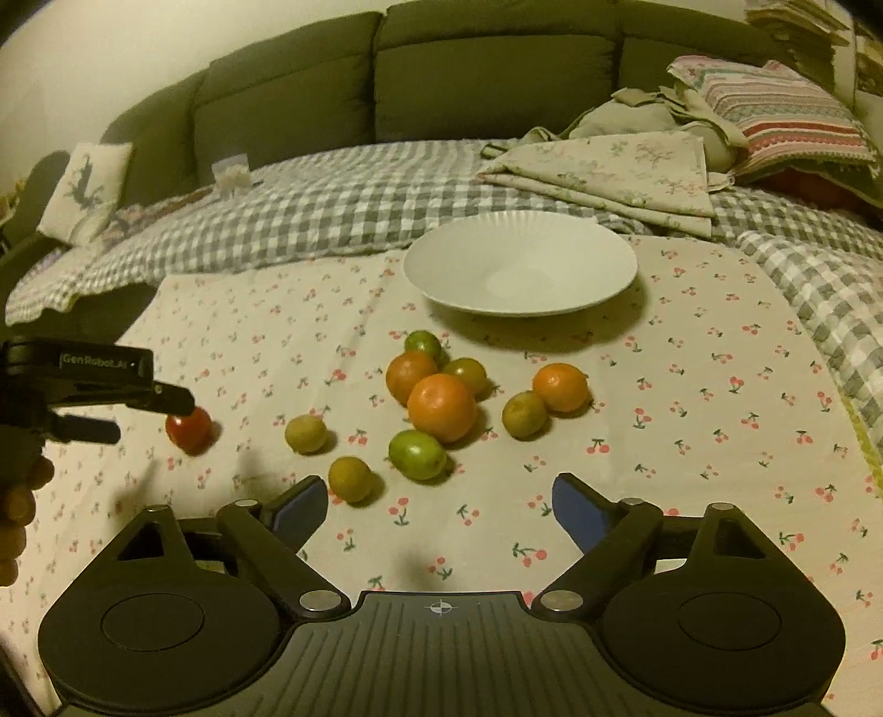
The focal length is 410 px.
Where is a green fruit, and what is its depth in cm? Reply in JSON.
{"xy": [416, 455], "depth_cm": 22.8}
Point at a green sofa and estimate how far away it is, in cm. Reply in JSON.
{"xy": [485, 71], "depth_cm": 73.0}
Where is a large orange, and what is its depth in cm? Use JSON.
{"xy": [441, 407], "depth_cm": 24.3}
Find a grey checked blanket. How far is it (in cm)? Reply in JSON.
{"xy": [331, 204], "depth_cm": 49.4}
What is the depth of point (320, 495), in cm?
11.3
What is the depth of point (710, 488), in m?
0.198
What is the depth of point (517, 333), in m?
0.332
